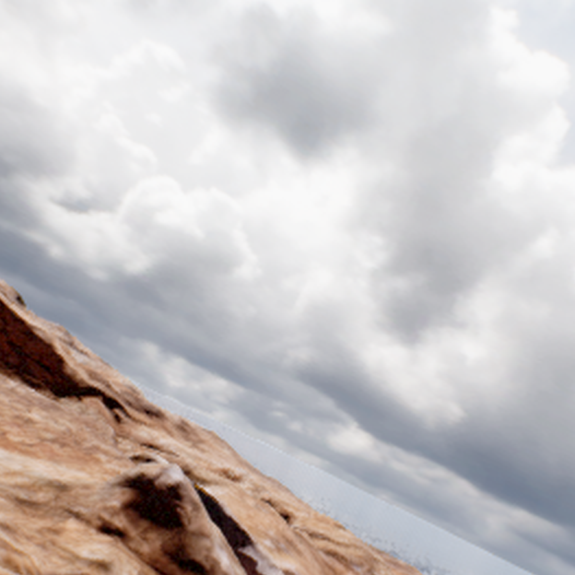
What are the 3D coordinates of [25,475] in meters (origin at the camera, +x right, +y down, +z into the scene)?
(-8.80, 6.44, 22.62)

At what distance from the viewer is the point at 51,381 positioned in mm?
49979

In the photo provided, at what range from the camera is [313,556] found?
3634 cm

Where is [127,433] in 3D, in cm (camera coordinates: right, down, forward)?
(-1199, 1135, 5125)

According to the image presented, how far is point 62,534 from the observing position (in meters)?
18.9

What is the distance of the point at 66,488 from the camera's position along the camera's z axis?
72.7 feet

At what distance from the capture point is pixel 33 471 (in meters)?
23.2

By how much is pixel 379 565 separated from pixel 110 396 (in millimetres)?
24364

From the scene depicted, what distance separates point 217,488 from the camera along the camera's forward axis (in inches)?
1338

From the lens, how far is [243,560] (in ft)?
95.6

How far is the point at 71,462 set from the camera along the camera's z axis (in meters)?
27.4

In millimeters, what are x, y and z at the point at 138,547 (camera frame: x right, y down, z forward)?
(-4553, 8081, 20413)

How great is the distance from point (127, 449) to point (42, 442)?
16377 millimetres

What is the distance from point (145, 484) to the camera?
22617 mm
